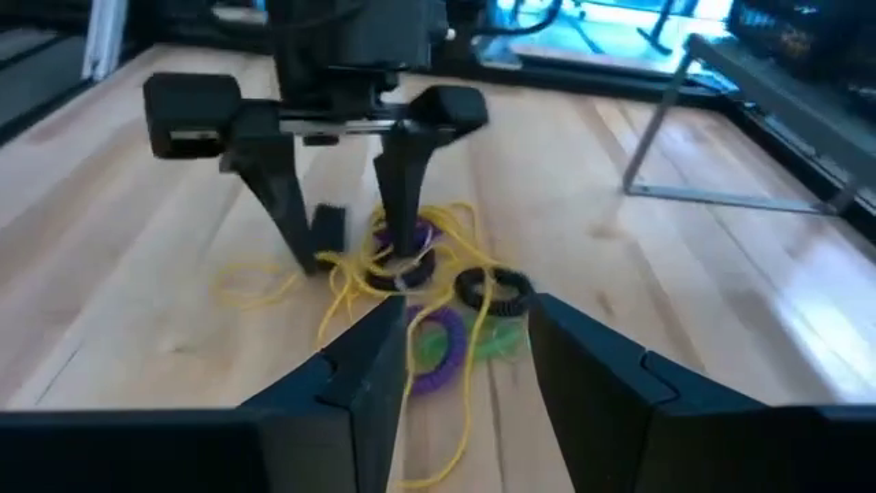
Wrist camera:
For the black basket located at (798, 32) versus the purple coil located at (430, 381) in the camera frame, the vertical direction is up.
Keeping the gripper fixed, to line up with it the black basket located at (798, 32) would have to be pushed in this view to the left.
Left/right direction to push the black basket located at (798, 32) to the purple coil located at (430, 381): left.
